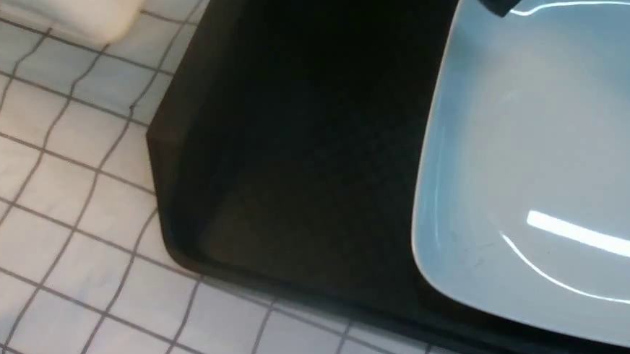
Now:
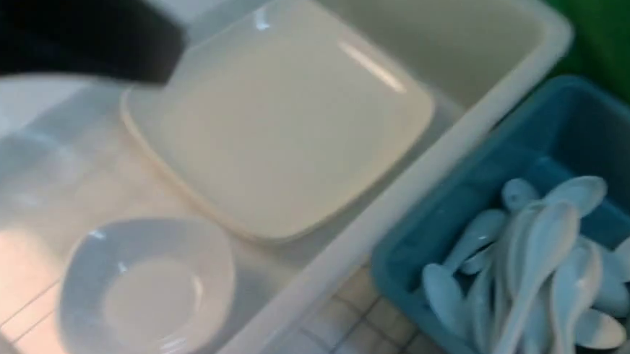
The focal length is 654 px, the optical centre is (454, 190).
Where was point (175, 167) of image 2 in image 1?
out of view
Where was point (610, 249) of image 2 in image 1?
out of view
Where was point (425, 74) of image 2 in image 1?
out of view
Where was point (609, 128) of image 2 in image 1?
out of view
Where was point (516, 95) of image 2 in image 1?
out of view
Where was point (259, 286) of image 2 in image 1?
out of view
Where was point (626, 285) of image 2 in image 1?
out of view
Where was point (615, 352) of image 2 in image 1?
out of view
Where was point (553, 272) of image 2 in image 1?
out of view
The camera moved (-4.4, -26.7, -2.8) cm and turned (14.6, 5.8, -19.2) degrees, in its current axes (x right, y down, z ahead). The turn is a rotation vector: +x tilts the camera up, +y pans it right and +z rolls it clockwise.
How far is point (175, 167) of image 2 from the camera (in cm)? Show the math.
Same point in image 1: out of view, so can't triangulate
Estimated depth ≈ 59.4 cm
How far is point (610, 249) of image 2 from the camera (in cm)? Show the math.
Same point in image 1: out of view, so can't triangulate
Estimated depth ≈ 63.9 cm
